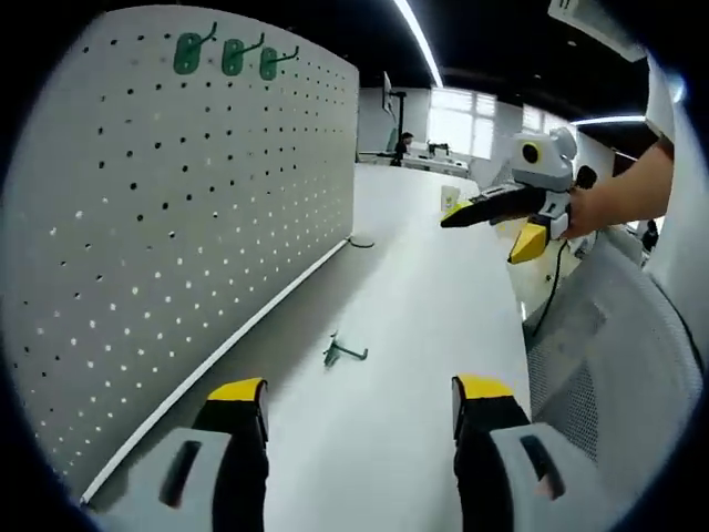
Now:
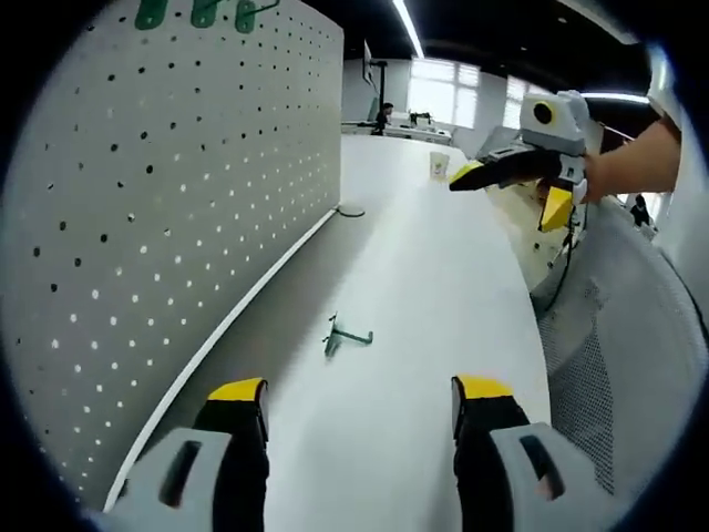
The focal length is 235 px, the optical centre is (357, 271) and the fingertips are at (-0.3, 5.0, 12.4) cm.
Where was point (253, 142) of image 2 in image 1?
[274, 178]
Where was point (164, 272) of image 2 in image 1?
[174, 295]
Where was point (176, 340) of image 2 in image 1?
[181, 355]
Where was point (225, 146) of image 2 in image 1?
[251, 182]
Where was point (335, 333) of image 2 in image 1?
[335, 347]
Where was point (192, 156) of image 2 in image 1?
[220, 190]
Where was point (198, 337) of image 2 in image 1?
[201, 354]
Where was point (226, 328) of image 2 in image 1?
[226, 350]
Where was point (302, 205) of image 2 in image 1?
[317, 235]
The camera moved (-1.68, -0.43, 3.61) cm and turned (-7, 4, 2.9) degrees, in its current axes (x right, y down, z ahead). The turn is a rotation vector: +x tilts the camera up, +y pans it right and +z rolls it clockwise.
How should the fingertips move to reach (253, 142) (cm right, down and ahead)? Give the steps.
In image 1: (274, 178)
Lens distortion: too large to triangulate
Estimated depth: about 19.4 cm
Right of the camera: about -10.6 cm
Down from the camera: about -13.0 cm
Offset = (right, down, depth) - fingertips = (-10.6, -13.0, 19.4) - (-0.3, 5.0, 12.4) = (-10.3, -18.0, 7.0) cm
Between the fingers? no
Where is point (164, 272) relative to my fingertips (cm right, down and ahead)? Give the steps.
In image 1: (174, 295)
Lens distortion: too large to triangulate
Estimated depth: about 13.8 cm
Right of the camera: about -15.2 cm
Down from the camera: about 0.1 cm
Offset = (right, down, depth) - fingertips = (-15.2, 0.1, 13.8) - (-0.3, 5.0, 12.4) = (-14.9, -4.9, 1.4) cm
Between the fingers? no
